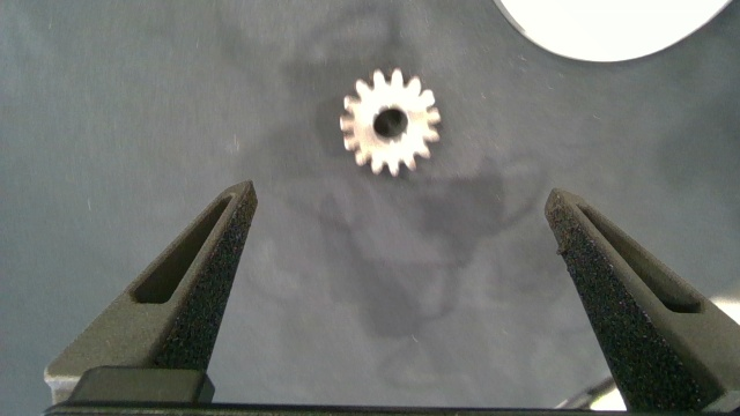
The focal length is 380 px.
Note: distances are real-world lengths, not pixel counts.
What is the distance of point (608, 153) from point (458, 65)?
97 millimetres

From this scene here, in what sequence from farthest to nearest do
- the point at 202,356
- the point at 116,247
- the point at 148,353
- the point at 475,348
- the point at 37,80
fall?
the point at 475,348
the point at 116,247
the point at 37,80
the point at 202,356
the point at 148,353

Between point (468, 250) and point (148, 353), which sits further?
point (468, 250)

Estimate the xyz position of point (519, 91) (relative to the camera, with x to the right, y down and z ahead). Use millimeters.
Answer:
(74, -57, 184)

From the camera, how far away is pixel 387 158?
6.45 inches

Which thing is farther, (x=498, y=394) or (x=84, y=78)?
(x=498, y=394)

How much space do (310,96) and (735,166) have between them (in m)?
0.24

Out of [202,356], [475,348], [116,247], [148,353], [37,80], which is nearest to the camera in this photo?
[148,353]

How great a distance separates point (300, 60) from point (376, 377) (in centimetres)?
19.1

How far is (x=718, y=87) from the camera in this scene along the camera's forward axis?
0.631 feet

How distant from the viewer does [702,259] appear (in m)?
0.23

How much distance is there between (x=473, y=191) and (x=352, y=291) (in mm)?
88

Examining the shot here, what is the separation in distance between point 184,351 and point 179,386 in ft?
0.06

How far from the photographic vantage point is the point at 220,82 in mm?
170

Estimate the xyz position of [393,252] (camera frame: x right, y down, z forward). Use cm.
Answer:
(1.3, 2.5, 20.8)

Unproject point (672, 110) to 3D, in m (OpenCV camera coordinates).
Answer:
(0.158, -0.051, 0.195)

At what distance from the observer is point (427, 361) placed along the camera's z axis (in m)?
0.24

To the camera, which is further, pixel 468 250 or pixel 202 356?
pixel 468 250

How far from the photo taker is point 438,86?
0.18 meters

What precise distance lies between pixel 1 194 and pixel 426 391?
25.7cm

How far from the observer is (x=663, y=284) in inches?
3.34

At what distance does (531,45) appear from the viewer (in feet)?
0.58

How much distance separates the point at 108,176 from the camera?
0.18 m
